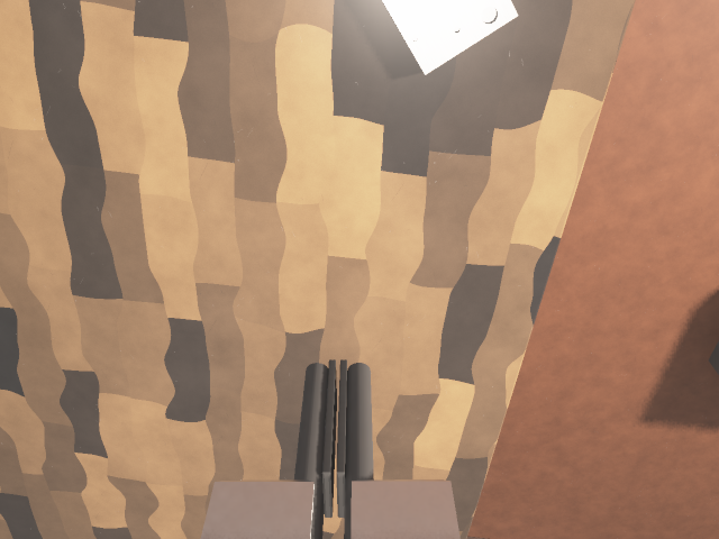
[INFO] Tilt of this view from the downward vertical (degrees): 31°
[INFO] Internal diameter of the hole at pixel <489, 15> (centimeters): 1.2 centimeters
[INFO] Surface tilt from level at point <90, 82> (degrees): 0°
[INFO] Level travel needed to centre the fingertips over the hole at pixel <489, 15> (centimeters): 7.9 centimeters
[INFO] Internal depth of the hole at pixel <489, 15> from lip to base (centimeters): 0.9 centimeters
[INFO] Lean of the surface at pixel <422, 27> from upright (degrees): 90°
